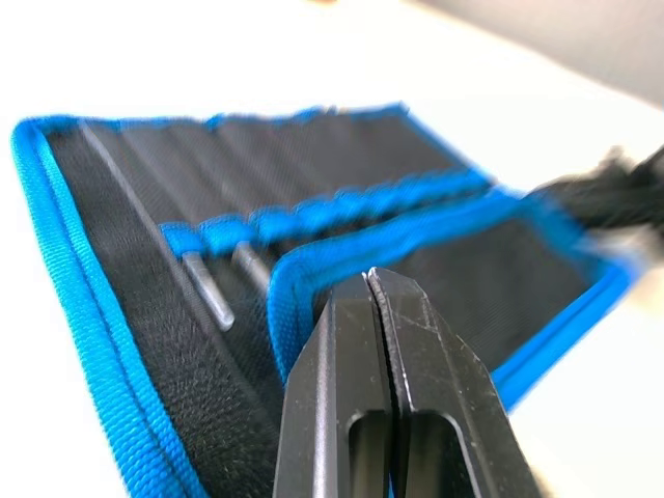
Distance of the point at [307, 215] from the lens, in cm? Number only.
14.2
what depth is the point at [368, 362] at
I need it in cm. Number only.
6.3
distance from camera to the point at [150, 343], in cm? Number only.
10.5
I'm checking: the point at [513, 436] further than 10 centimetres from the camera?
No
